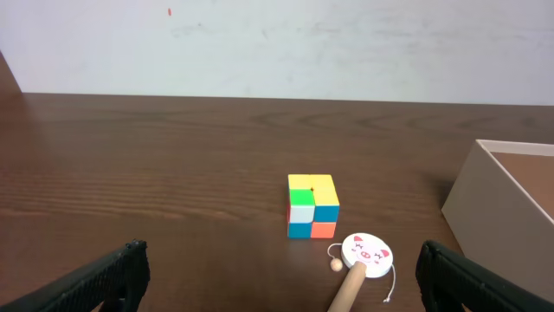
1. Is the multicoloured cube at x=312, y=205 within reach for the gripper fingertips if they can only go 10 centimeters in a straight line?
No
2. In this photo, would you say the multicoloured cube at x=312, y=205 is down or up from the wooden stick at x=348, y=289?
up
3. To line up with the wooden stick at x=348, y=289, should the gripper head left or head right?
right
